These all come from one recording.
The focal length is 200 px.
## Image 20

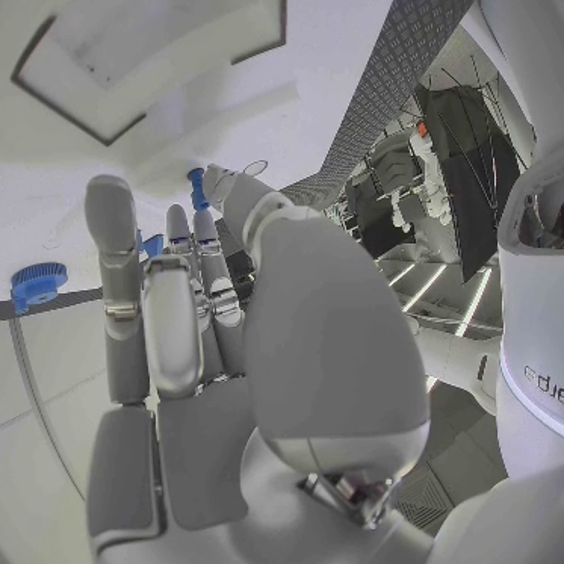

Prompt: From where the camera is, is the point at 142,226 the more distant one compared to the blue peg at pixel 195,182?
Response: Yes.

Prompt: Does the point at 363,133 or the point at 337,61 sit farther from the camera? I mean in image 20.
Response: The point at 363,133.

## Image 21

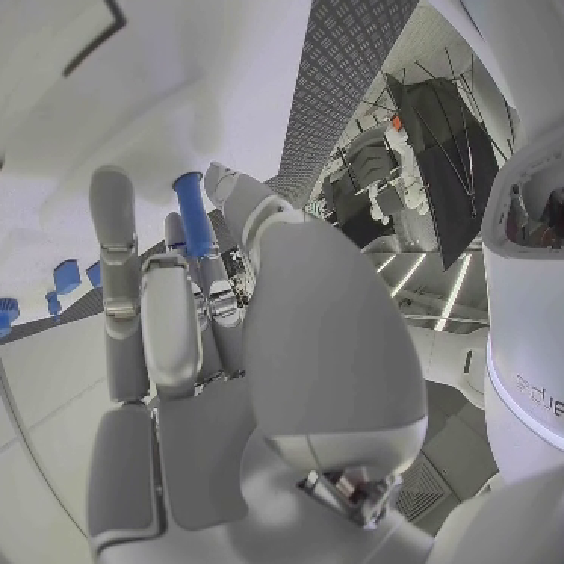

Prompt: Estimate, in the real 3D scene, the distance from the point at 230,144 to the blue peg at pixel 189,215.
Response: 4.7 centimetres.

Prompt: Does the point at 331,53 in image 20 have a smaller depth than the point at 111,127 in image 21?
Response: No.

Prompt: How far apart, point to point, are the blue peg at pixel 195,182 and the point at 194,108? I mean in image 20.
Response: 4.7 centimetres.

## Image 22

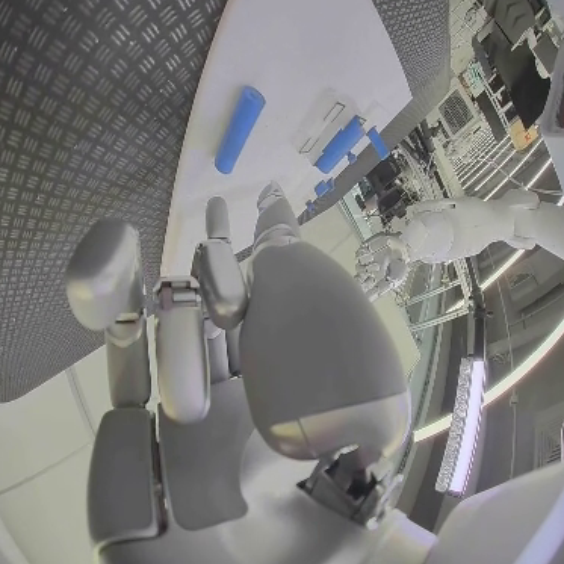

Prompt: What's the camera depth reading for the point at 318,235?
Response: 130.4 centimetres.

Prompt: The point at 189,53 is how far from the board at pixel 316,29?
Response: 7.6 centimetres.

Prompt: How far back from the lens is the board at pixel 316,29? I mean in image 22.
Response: 8.2 centimetres.

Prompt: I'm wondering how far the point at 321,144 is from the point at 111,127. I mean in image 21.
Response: 21.5 centimetres.

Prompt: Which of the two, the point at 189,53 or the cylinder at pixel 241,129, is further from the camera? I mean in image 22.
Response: The cylinder at pixel 241,129.

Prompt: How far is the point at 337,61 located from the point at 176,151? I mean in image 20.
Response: 9.9 centimetres.

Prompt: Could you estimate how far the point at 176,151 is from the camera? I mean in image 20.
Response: 9.2 centimetres.

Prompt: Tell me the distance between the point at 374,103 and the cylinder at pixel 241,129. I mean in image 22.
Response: 21.0 centimetres.

